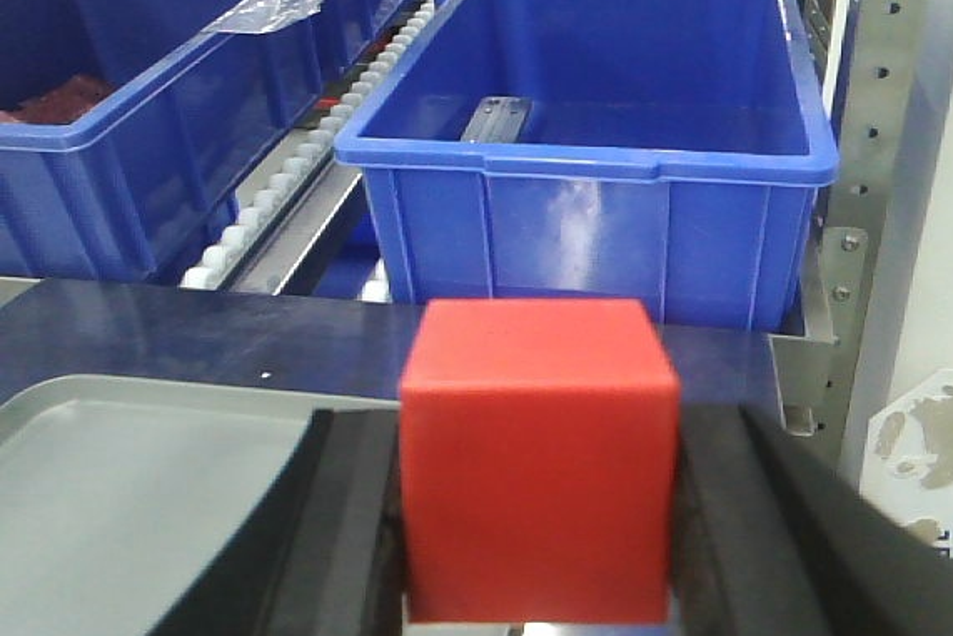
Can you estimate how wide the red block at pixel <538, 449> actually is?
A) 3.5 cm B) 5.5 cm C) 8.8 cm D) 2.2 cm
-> A) 3.5 cm
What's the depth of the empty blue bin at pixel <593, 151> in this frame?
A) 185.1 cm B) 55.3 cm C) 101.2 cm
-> B) 55.3 cm
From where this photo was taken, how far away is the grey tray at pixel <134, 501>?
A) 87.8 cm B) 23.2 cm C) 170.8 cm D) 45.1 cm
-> D) 45.1 cm
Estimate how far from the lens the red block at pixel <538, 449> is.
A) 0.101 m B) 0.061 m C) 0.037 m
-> A) 0.101 m
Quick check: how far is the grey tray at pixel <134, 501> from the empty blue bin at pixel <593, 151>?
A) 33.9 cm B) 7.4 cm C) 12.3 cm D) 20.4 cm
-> A) 33.9 cm
